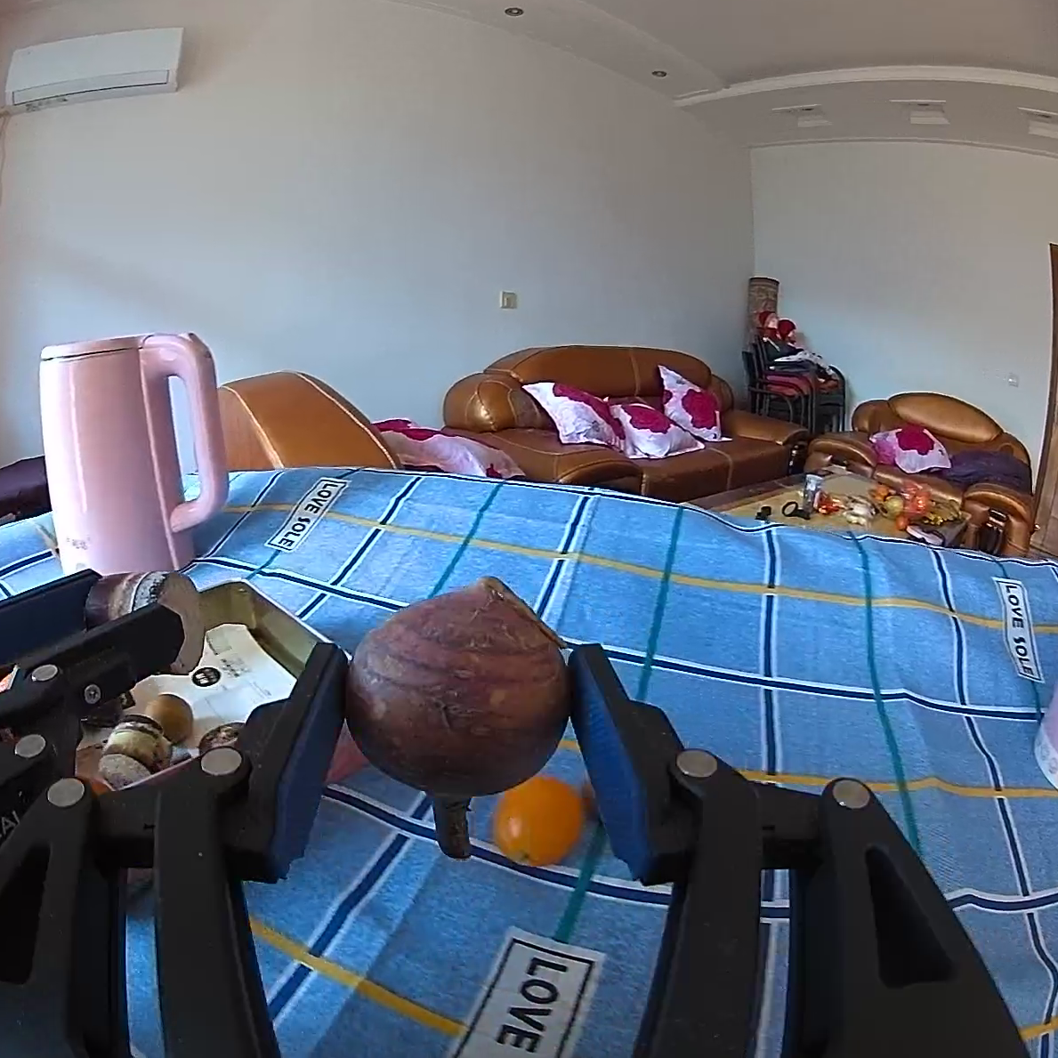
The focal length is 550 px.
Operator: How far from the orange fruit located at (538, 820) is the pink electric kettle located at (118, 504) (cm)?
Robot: 40.1
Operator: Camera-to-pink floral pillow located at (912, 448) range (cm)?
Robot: 228.8
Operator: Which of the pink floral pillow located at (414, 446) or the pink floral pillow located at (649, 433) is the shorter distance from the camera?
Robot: pink floral pillow located at (414, 446)
